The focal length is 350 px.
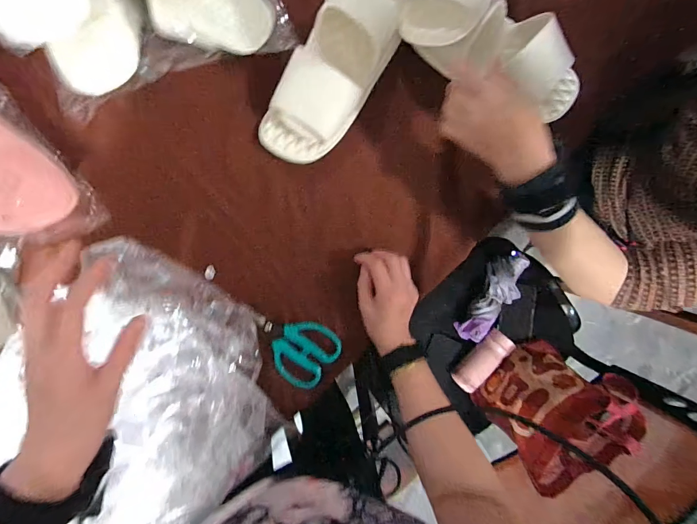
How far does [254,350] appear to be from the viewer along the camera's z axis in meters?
0.48

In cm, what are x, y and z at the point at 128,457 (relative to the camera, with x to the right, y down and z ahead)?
(-29.8, 26.5, 48.3)

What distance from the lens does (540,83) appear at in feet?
1.47

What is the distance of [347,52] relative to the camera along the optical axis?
42.9cm

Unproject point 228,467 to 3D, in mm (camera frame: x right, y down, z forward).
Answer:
(-160, 273, 471)

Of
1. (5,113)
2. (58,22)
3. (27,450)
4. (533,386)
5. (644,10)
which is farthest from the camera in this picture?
(533,386)

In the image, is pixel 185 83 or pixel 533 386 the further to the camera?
pixel 533 386

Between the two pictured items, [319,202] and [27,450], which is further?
[319,202]

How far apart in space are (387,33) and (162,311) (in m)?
0.45

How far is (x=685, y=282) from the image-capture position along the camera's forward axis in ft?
1.32

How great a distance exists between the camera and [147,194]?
0.46 m

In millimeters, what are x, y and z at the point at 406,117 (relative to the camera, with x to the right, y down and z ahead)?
(80, -199, 487)

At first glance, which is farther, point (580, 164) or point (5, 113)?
point (580, 164)

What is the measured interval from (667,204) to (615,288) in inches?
9.40

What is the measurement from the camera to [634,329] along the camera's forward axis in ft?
4.31

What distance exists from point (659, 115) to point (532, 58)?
0.31 m

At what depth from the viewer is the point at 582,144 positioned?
722mm

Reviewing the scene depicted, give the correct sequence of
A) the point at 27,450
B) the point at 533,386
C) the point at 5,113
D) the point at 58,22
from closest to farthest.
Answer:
the point at 27,450 < the point at 58,22 < the point at 5,113 < the point at 533,386

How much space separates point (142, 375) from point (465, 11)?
1.969 ft

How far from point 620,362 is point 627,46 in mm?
1231

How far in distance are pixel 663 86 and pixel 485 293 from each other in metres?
0.47

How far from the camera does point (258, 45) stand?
0.42 m

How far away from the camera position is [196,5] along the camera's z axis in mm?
415
